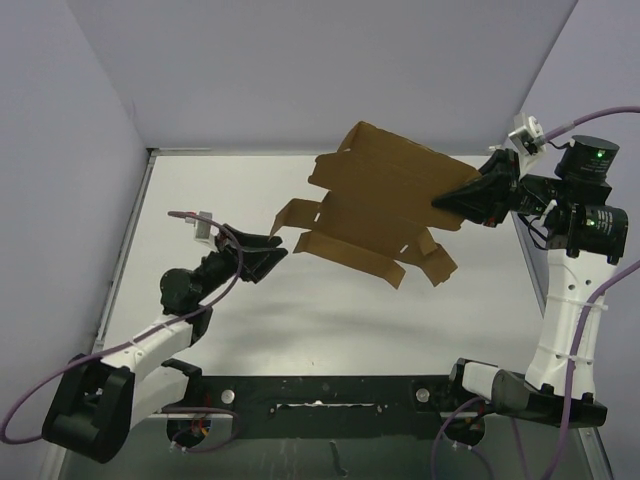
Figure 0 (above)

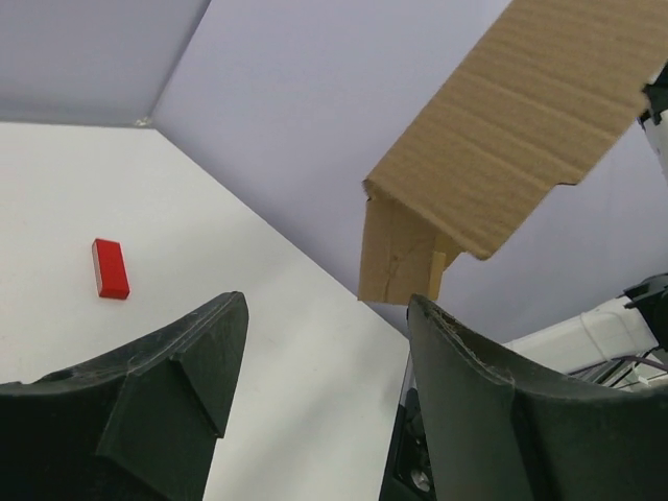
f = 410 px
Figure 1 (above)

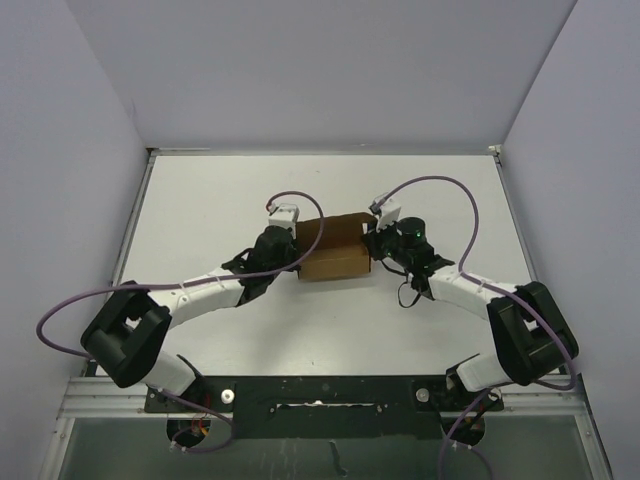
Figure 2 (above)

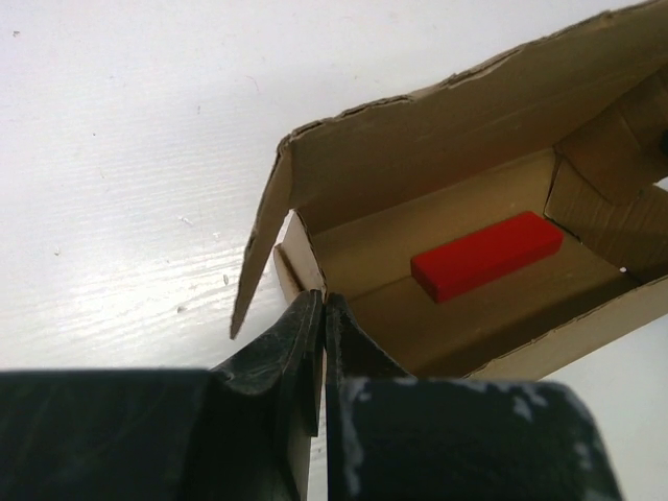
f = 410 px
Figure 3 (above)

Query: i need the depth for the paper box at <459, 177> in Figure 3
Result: Approximately 0.219 m.
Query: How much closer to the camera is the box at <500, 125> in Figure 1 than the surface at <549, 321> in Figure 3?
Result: 0.105 m.
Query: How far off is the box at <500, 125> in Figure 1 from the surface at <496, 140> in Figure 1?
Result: Approximately 0.004 m.
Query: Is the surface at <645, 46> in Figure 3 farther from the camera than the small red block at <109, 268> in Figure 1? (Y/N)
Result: N.
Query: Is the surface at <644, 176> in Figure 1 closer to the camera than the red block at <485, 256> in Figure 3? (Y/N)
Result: N.
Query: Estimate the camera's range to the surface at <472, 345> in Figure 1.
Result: Approximately 0.093 m.
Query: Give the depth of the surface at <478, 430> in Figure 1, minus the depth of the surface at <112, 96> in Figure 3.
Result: -0.164 m.
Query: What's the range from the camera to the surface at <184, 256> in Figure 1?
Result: Approximately 0.586 m.
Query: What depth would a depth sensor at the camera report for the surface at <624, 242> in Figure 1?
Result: Approximately 0.712 m.
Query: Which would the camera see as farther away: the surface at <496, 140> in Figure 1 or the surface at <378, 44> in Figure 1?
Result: The surface at <378, 44> in Figure 1.
